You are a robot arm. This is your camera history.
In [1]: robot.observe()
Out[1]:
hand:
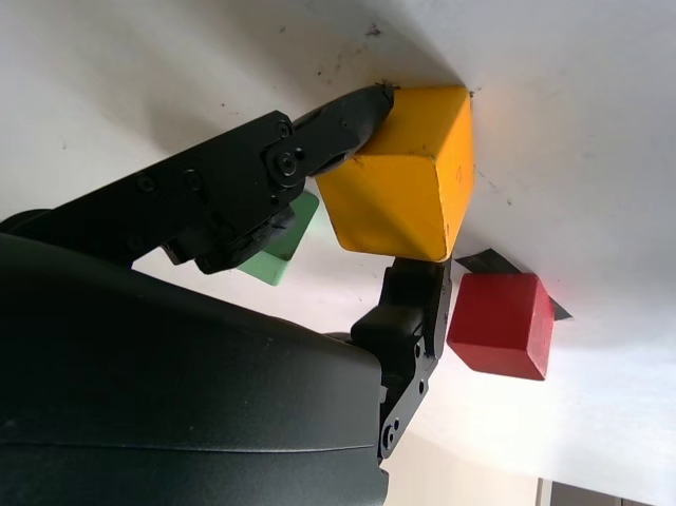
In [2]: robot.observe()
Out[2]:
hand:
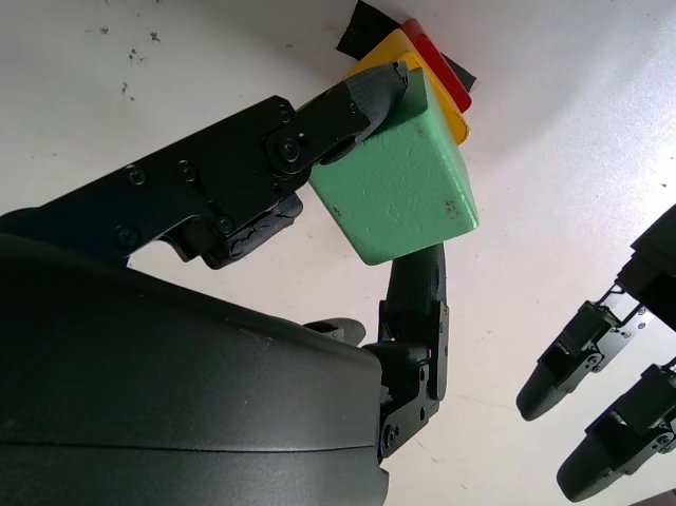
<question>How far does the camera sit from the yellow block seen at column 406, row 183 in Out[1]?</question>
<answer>Depth: 12.6 centimeters.</answer>
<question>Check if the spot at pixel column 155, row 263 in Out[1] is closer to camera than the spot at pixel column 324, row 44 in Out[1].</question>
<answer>no</answer>
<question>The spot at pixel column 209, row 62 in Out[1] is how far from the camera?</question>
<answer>It's about 19.0 centimeters away.</answer>
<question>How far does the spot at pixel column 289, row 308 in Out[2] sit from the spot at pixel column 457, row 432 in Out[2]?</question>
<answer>That's roughly 28.9 centimeters.</answer>
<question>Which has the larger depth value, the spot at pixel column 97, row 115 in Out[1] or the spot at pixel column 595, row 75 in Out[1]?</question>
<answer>The spot at pixel column 97, row 115 in Out[1] is the farther one.</answer>
